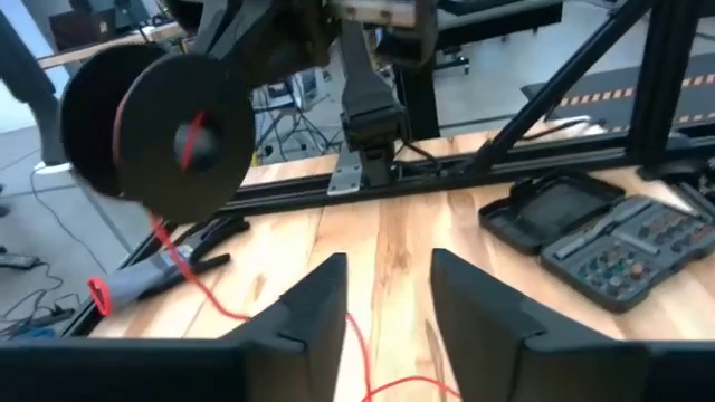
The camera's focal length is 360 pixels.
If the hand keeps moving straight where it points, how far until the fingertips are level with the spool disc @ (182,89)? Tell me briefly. Along the tool axis, the spool disc @ (182,89) sits beyond the tool tip by 7.2 cm.
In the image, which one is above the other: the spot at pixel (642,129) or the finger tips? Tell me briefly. The spot at pixel (642,129) appears above the finger tips in the image.
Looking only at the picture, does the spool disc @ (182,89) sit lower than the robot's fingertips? No.
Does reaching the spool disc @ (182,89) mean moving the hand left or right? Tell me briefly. To grasp the spool disc @ (182,89), the jaws have to slide left.
